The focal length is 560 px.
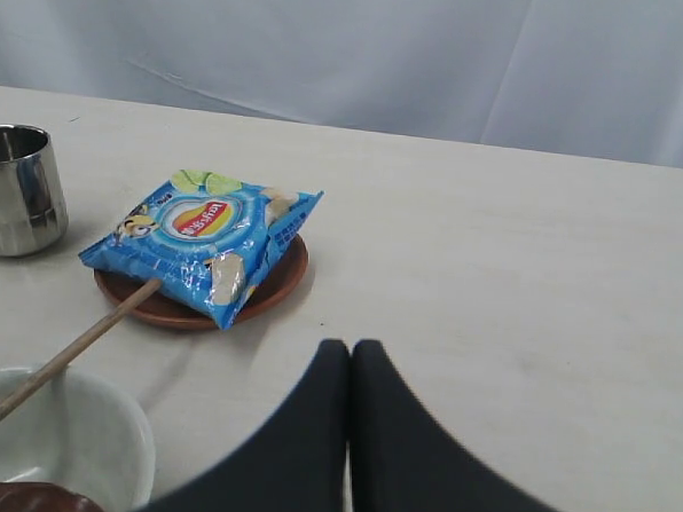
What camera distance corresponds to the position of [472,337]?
1.337 feet

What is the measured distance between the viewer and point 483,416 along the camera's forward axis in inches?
13.86

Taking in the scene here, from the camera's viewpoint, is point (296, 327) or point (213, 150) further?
point (213, 150)

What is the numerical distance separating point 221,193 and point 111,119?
0.335 metres

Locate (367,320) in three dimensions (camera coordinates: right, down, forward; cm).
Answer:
(1.9, 4.7, 41.3)

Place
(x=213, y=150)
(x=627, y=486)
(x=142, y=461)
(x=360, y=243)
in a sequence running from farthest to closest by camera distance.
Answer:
(x=213, y=150), (x=360, y=243), (x=627, y=486), (x=142, y=461)

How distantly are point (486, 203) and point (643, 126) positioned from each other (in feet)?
1.355

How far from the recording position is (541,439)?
1.122ft

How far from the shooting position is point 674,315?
449mm

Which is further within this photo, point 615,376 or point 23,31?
point 23,31

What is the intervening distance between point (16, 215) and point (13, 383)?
0.188 meters

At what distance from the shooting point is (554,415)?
35.8 centimetres

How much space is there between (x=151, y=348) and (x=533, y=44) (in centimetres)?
67.7

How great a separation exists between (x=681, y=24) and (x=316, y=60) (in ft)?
1.633

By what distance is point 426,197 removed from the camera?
0.580 metres

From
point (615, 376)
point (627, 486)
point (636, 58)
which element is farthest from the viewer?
point (636, 58)

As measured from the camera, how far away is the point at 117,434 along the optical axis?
0.270 metres

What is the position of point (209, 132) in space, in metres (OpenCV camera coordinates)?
(-0.159, -0.149, 0.676)

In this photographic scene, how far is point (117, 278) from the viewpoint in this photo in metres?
0.408

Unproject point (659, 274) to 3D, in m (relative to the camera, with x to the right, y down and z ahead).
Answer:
(0.275, 0.016, 0.496)

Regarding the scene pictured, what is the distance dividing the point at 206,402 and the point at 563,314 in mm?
272

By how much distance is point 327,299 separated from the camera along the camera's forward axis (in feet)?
1.404

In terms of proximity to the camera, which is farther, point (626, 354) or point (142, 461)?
point (626, 354)
